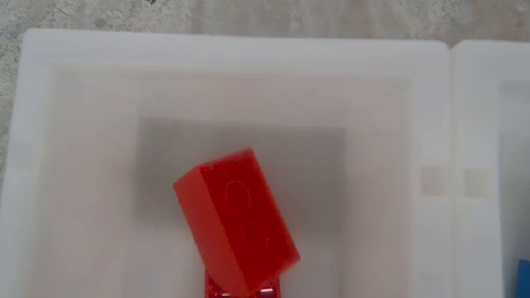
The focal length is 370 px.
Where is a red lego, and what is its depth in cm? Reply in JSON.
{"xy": [234, 219], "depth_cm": 13.3}
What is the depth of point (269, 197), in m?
0.139
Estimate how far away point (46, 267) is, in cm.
10.8
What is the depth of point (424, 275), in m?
0.091
